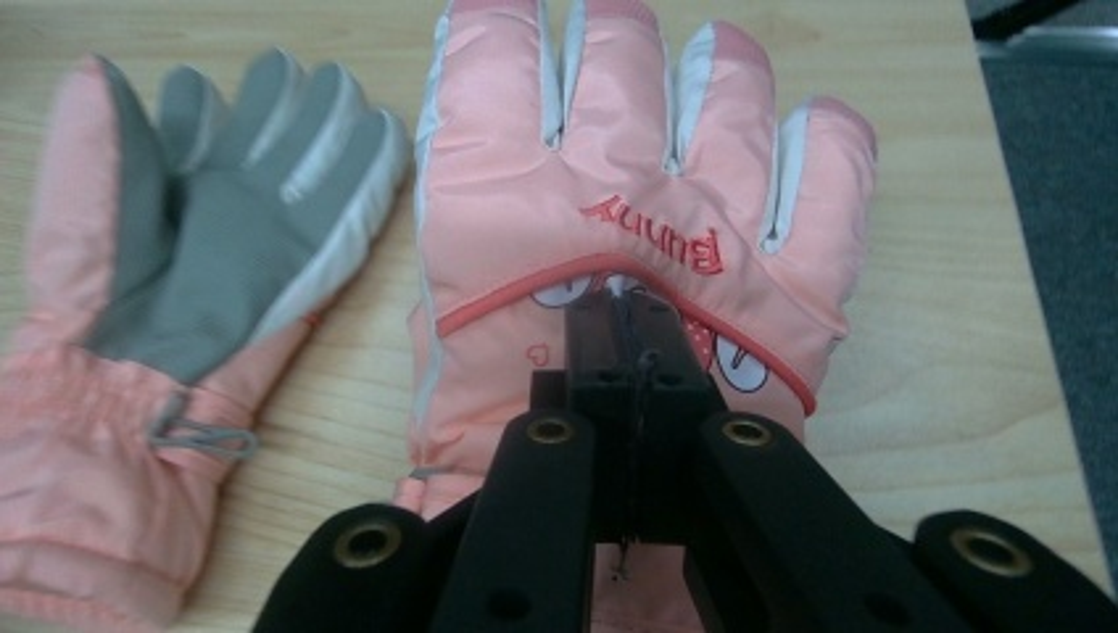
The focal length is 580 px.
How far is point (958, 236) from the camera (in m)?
0.20
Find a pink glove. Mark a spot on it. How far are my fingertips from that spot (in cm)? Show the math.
Where the fingertips would meet: at (603, 349), depth ≈ 11.2 cm
Pink glove: at (610, 167), depth ≈ 12.0 cm
Forward = object depth − fingertip depth = 12.0 − 11.2 = 0.8 cm
Right of the fingertips ≈ 0.2 cm
Down from the fingertips ≈ -3.7 cm
Distance = √(forward² + right² + down²) = √(0.8² + 0.2² + (-3.7)²) = 3.8 cm
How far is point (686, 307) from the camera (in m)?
0.12
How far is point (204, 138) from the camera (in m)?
0.23
